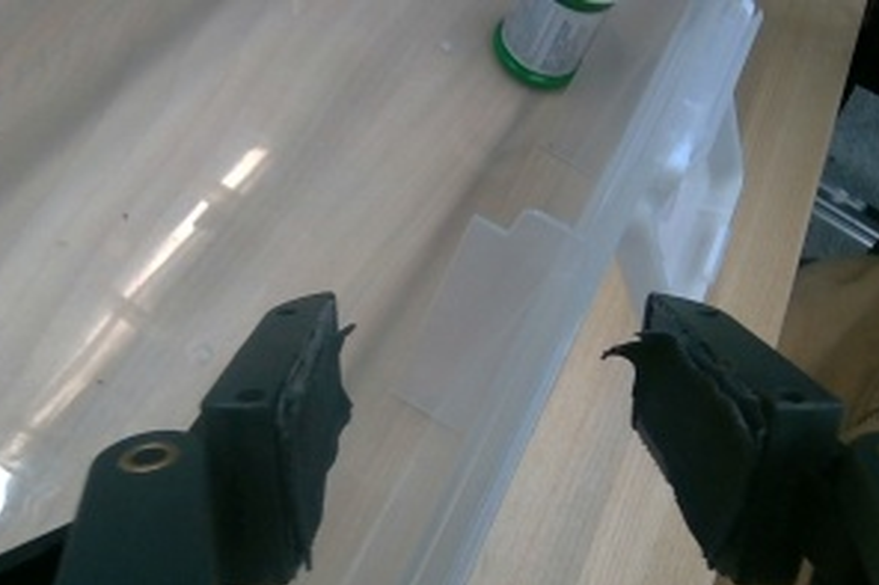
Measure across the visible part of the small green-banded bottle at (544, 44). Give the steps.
True size ≈ 3.9 cm
Edge pixels: (494, 44), (589, 44)
Apparent size = 589 - 494 = 95 px
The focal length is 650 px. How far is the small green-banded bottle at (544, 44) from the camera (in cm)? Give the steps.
Distance = focal length * true size / apparent size = 650 * 3.9 / 95 = 26.7 cm
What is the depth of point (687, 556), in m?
0.202
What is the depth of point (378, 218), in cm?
22.2
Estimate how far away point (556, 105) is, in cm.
26.3
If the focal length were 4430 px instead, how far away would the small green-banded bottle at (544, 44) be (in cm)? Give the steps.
Distance = focal length * true size / apparent size = 4430 * 3.9 / 95 = 181.9 cm
